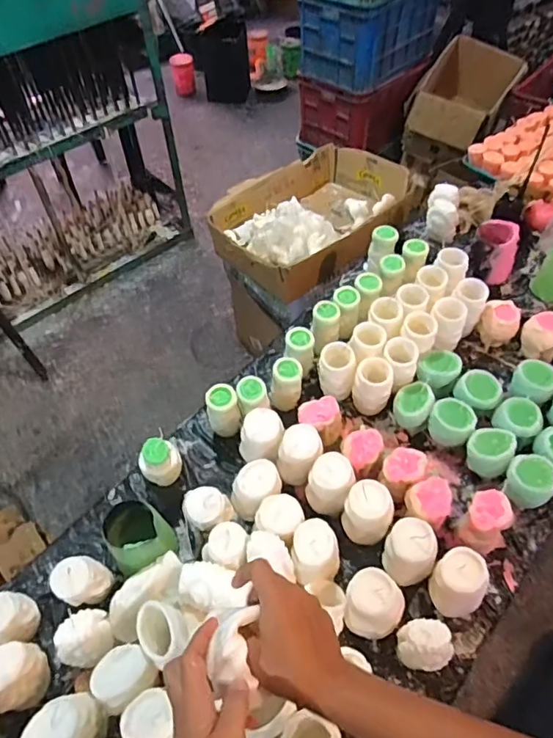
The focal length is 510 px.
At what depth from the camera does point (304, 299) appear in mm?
1450

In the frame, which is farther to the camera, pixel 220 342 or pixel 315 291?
pixel 220 342

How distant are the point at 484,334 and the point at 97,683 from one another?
0.829 m

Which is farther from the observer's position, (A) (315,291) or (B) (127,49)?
(B) (127,49)

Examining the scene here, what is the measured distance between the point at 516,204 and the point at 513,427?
50.6 cm

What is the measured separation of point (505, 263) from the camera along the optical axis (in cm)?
105.1

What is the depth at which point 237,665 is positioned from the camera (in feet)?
1.523

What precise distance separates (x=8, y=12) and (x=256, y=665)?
1630 millimetres

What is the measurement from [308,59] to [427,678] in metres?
1.896

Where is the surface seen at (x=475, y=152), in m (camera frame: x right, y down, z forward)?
(0.498, -0.542, 1.287)

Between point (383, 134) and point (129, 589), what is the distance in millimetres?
1915

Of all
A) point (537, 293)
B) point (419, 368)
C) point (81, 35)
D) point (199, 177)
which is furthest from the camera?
point (199, 177)

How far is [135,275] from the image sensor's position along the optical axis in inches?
81.13

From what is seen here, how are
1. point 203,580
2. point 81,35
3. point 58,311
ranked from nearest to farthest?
1. point 203,580
2. point 81,35
3. point 58,311

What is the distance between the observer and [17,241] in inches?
79.02

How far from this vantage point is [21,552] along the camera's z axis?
1288 millimetres

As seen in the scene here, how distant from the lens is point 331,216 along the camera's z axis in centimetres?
139.6

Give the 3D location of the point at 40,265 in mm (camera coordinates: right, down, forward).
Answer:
(-900, -393, 1965)

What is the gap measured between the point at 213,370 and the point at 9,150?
940 mm

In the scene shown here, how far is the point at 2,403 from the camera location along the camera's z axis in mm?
1738

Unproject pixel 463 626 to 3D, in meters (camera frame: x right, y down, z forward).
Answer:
(0.259, 0.356, 0.710)

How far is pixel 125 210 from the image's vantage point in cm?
206.9
